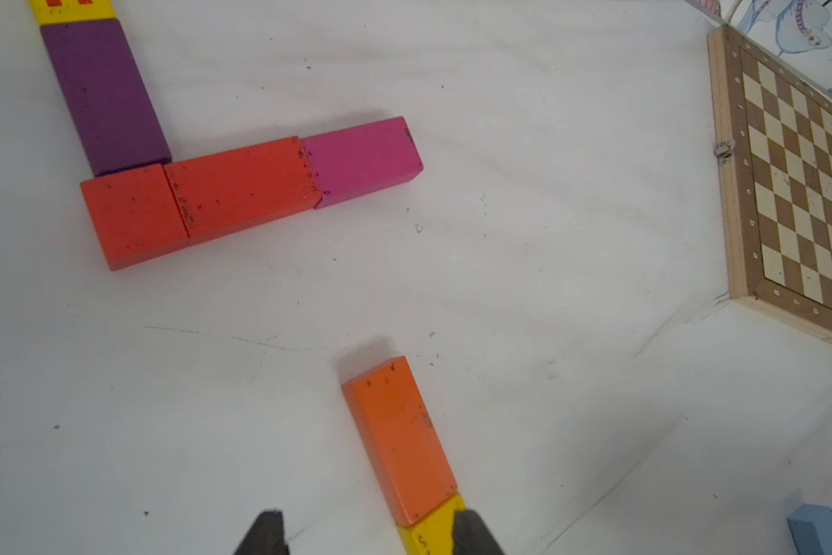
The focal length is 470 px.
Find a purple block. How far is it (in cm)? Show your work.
Position in the image: (96, 68)
Edge pixels: (79, 22), (133, 167)
Apparent size = sqrt((133 - 79)^2 + (167 - 22)^2) = 155 px
True size: about 5.9 cm
Depth = focal length * true size / apparent size = 470 * 5.9 / 155 = 17.9 cm
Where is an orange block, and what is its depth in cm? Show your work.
Position in the image: (414, 475)
Edge pixels: (369, 455), (434, 429)
Apparent size = sqrt((434 - 369)^2 + (455 - 429)^2) = 70 px
True size: about 3.0 cm
Depth = focal length * true size / apparent size = 470 * 3.0 / 70 = 20.1 cm
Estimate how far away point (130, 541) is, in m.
0.165
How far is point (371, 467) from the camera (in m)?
0.206
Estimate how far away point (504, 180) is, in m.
0.278
